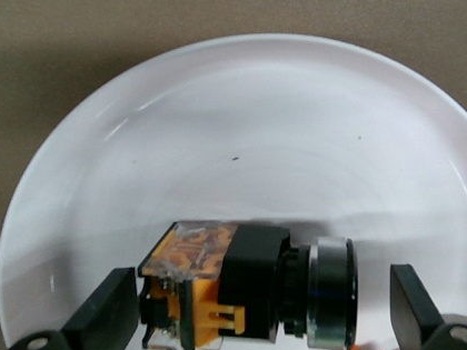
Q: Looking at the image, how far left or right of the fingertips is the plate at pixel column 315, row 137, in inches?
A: From here, 0.8 inches right.
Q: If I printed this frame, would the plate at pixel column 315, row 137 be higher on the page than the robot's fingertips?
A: Yes.
